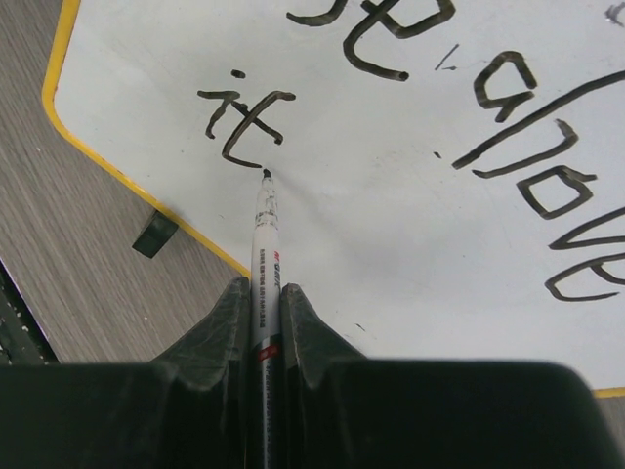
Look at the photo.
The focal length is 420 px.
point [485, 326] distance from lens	0.213 metres
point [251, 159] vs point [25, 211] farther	point [25, 211]
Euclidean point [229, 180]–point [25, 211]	0.128 metres
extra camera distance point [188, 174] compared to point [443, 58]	0.070 metres
